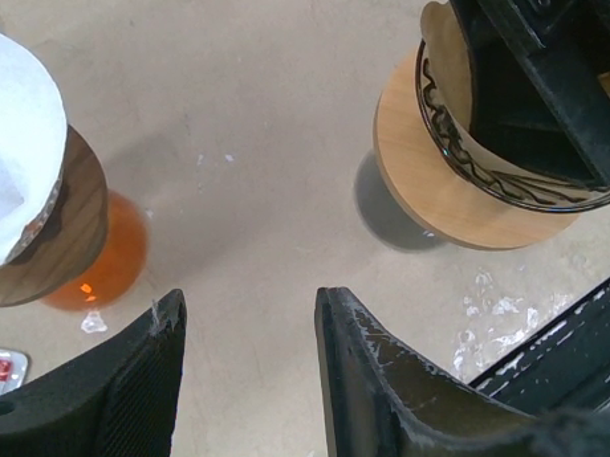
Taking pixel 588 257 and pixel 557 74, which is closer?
pixel 557 74

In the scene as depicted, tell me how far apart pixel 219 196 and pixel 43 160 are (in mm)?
222

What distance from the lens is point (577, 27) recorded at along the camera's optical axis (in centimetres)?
17.1

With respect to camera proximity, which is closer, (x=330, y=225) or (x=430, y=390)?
(x=430, y=390)

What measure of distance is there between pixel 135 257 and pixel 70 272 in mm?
128

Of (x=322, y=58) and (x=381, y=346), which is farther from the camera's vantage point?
(x=322, y=58)

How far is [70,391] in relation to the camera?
83mm

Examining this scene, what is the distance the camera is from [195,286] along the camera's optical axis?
40.5cm

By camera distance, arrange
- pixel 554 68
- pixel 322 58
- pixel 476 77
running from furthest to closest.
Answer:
pixel 322 58 → pixel 476 77 → pixel 554 68

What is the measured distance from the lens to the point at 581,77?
6.97 inches

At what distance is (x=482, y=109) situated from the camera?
21.4 centimetres

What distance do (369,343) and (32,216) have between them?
0.136 m

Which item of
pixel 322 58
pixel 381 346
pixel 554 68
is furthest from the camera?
pixel 322 58

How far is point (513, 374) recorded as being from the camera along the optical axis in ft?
1.337

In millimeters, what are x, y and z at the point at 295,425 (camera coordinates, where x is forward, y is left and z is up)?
(392, 7, -134)

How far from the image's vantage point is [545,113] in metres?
0.195

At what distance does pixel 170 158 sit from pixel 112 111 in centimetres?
5.8

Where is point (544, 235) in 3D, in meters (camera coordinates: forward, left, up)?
(0.282, -0.117, -0.003)

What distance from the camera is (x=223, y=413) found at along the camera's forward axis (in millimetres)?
389

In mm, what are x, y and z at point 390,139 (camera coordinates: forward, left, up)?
(287, -43, 45)

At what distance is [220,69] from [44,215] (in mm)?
263

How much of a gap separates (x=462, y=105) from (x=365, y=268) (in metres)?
0.212

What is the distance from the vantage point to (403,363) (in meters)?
0.098
